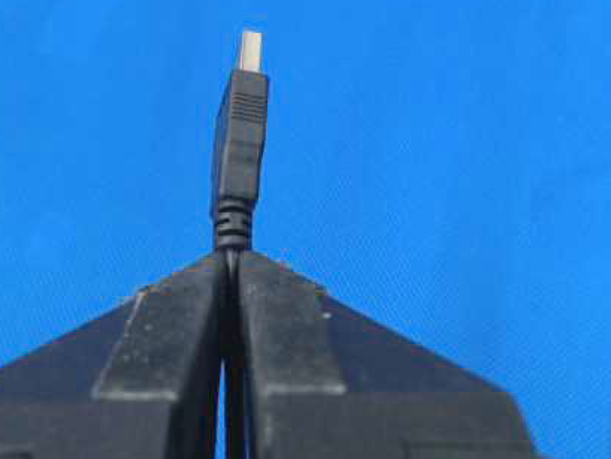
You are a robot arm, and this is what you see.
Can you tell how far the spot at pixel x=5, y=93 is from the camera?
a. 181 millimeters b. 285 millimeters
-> b
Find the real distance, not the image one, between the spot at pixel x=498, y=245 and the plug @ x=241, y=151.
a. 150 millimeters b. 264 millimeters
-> a
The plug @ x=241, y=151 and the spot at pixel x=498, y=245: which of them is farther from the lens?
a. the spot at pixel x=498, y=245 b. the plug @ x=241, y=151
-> a
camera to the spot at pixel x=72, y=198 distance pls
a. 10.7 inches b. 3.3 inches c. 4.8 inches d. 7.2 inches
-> a
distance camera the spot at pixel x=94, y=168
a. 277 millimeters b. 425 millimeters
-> a
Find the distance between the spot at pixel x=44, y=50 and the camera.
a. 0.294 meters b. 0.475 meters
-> a
